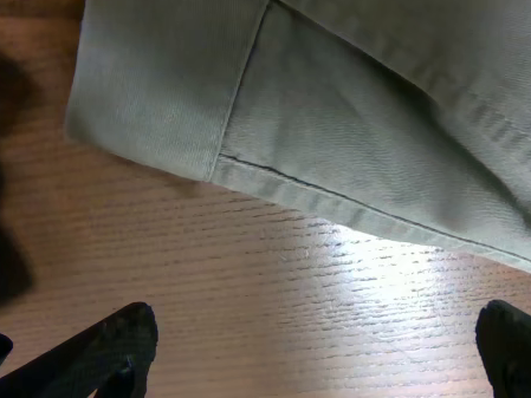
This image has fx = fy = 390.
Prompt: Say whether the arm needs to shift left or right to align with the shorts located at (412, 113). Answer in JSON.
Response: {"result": "right"}

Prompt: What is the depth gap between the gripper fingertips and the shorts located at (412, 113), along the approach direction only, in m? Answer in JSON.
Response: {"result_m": 0.036}

